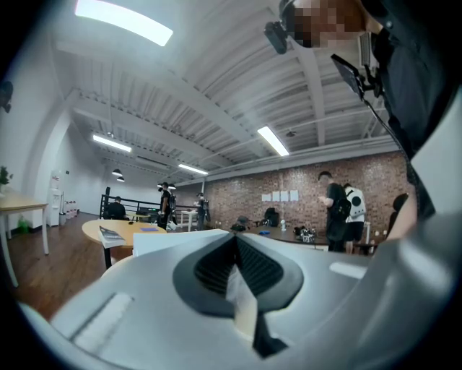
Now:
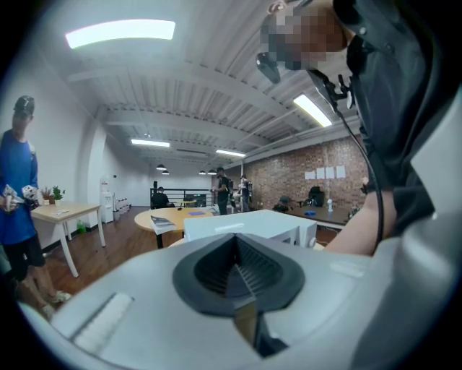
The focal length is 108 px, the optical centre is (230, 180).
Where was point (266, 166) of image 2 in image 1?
[227, 186]
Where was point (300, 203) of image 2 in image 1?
[257, 223]
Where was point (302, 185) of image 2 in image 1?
[258, 206]
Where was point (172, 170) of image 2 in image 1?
[129, 178]
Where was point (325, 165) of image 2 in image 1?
[280, 189]
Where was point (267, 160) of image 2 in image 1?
[228, 180]
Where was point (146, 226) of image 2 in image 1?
[94, 237]
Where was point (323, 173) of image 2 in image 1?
[278, 196]
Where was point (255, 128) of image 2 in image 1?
[220, 149]
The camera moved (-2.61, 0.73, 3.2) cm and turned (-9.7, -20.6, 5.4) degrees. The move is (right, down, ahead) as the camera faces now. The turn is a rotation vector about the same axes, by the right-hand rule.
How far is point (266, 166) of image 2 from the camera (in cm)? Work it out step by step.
In image 1: (227, 186)
Lens distortion: small
Corrected for the turn = (227, 186) rotated by (9.7, 20.6, -5.4) degrees = (267, 166)
Shift in x = 267 − 266 = 1 px, too small to triangulate
Depth by eye ≈ 413.9 cm
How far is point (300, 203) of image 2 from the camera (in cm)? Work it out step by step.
In image 1: (257, 223)
Lens distortion: too large to triangulate
Depth by eye ≈ 263.8 cm
